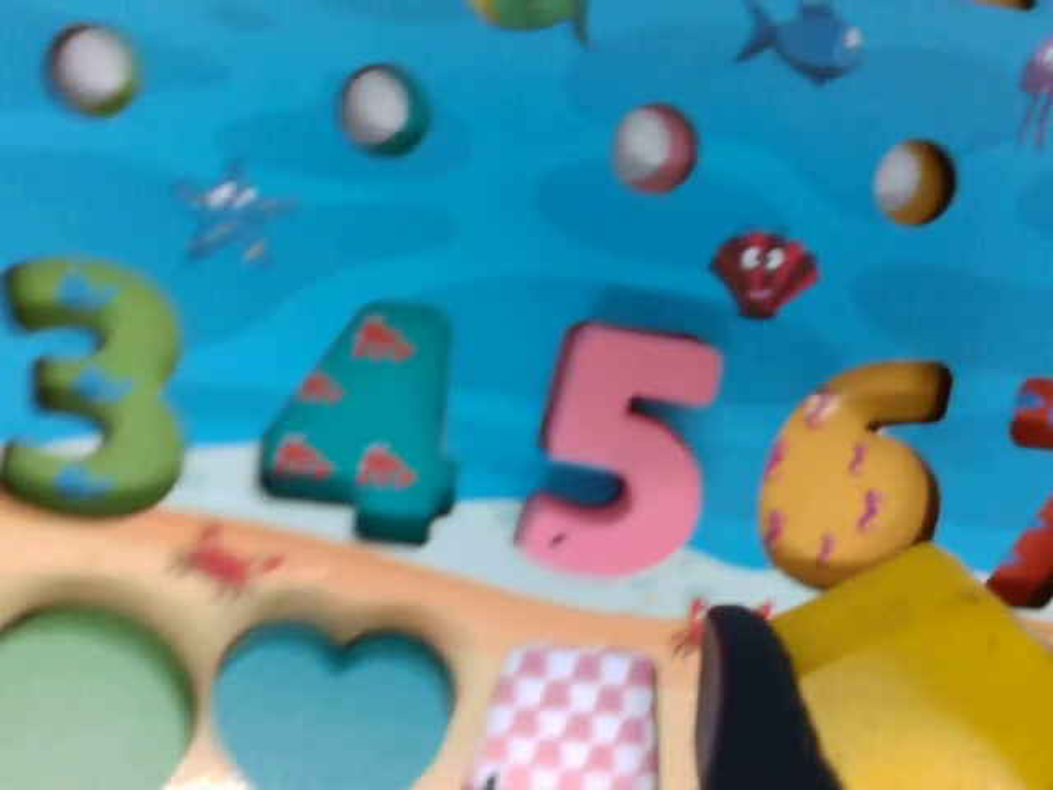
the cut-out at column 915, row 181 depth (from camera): 15.0 centimetres.
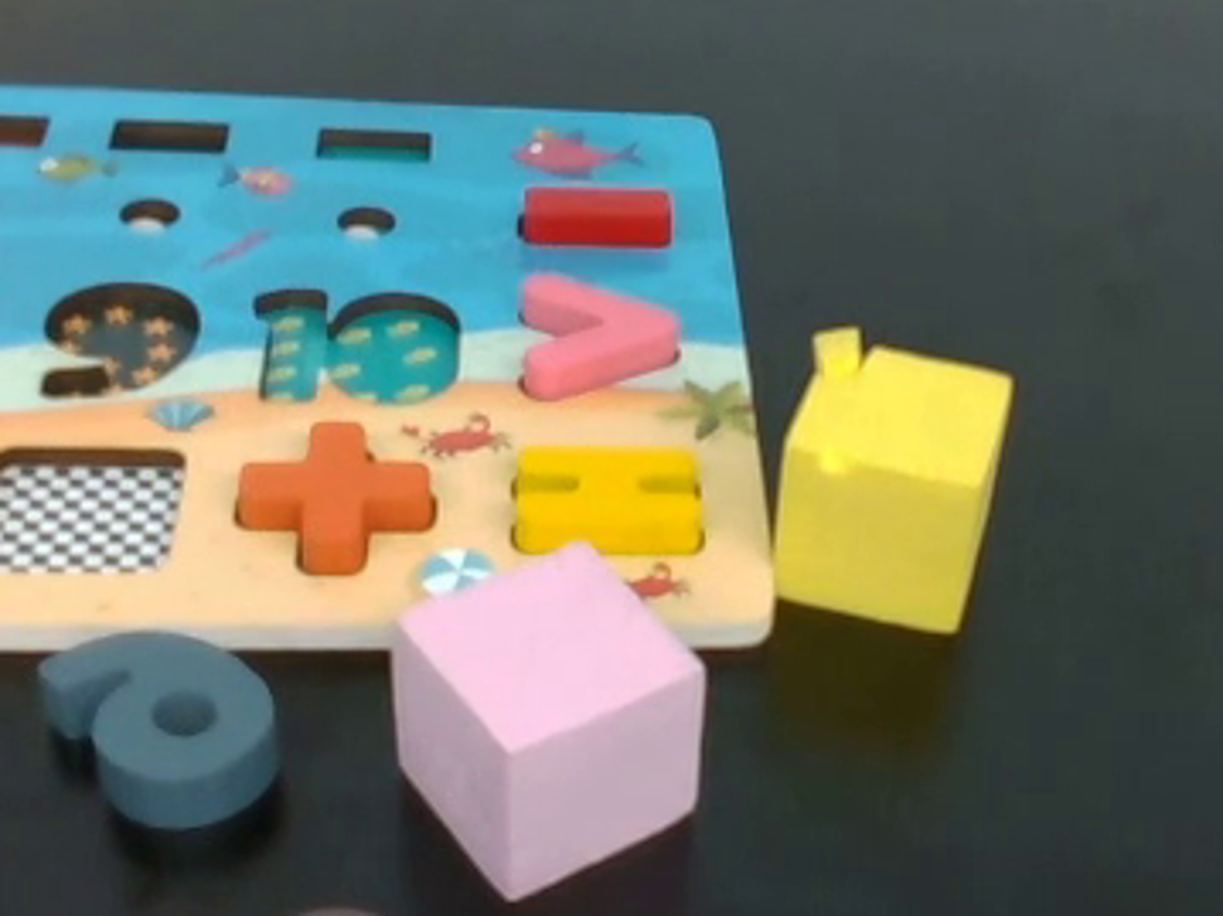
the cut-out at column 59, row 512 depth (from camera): 33.1 centimetres.
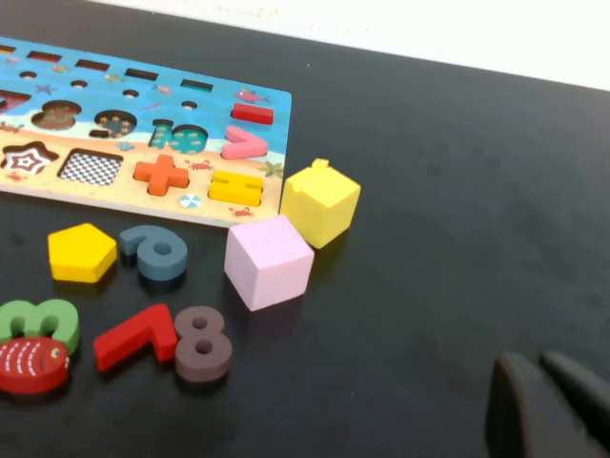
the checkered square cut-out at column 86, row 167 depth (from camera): 33.2 centimetres.
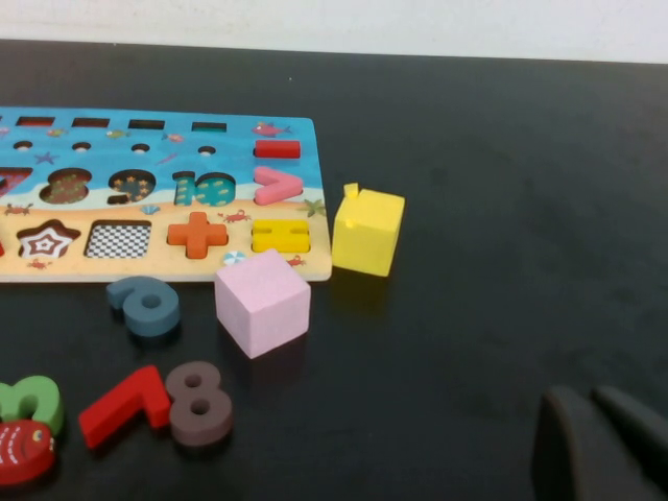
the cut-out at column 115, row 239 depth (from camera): 33.2 centimetres.
